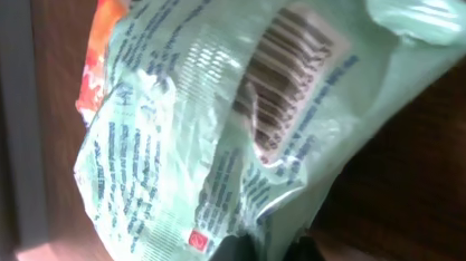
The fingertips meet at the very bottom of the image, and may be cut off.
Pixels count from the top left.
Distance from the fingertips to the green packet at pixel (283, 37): 2.4 inches.
